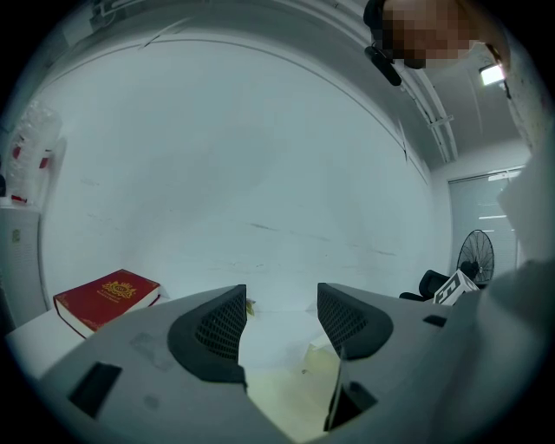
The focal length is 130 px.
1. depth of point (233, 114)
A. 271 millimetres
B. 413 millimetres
B.
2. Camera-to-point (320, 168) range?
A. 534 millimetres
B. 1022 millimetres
A.
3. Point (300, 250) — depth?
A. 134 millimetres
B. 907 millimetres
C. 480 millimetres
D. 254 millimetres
C.
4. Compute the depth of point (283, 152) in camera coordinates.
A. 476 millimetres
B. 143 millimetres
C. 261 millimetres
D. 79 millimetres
A.
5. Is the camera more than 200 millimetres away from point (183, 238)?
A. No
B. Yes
B.
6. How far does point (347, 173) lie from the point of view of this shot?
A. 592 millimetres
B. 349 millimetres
A.
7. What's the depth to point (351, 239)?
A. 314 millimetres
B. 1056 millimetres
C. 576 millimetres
C.
